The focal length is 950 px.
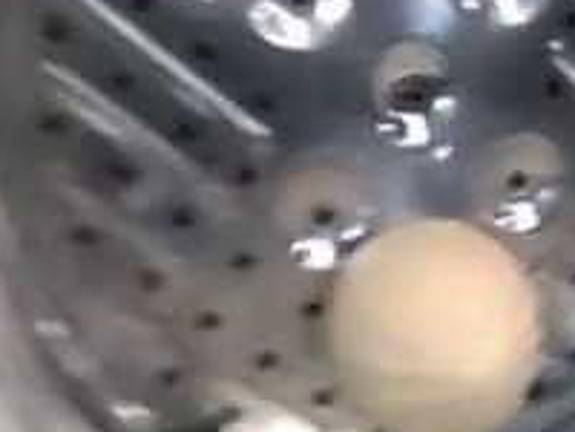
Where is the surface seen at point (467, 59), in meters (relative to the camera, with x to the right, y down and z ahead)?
(0.062, -0.054, 0.321)

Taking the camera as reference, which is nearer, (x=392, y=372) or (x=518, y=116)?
(x=392, y=372)

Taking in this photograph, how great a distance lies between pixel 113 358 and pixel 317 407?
7.1cm

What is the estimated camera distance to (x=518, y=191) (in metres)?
0.332

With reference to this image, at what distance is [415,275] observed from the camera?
0.966 feet

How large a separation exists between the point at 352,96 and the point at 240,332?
0.086 meters

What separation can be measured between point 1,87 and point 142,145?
4.5 cm

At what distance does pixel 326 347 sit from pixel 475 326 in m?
0.058

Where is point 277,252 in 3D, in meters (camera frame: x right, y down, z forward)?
(-0.003, 0.012, 0.316)

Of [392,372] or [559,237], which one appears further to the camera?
[559,237]

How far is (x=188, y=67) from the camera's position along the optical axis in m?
0.301

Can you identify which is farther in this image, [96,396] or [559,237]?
[559,237]

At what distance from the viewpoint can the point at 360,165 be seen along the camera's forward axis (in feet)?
1.041

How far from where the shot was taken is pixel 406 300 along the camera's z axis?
11.46 inches

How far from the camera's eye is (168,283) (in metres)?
0.310

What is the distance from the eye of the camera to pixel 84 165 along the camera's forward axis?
29.8cm

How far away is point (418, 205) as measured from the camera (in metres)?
0.323

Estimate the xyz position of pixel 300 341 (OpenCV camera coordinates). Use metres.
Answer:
(0.005, 0.042, 0.322)

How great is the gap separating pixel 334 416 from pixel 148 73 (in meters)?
0.130

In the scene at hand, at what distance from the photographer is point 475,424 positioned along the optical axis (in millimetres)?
290
